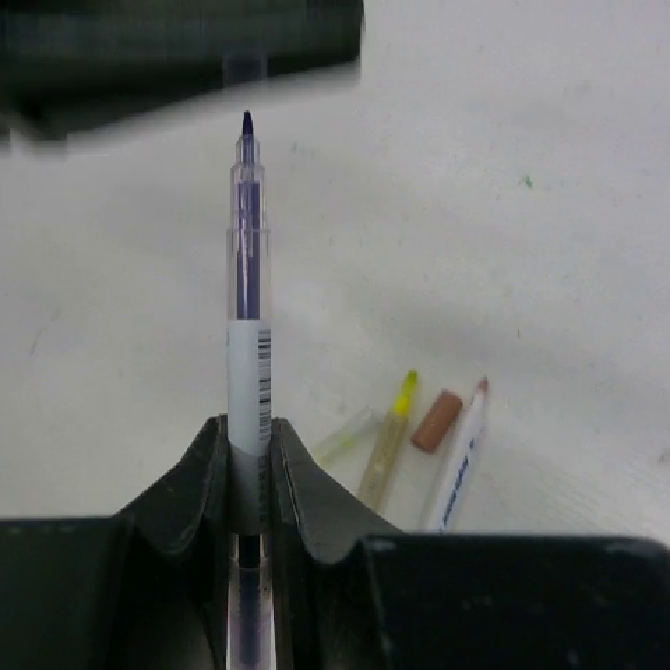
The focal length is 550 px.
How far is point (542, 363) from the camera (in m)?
0.26
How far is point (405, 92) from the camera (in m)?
0.36
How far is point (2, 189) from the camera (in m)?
0.54
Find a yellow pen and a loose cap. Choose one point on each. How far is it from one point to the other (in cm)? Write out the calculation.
Yellow pen: pixel (391, 427), depth ≈ 27.5 cm
Loose cap: pixel (440, 420), depth ≈ 26.4 cm
Difference in the image plane ≈ 2.1 cm
Depth difference = 27.5 − 26.4 = 1.1 cm
Straight-line distance = √(difference in the image plane² + depth difference²) = √(2.1² + 1.1²) = 2.4 cm
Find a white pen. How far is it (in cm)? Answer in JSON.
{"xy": [458, 454], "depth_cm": 25.4}
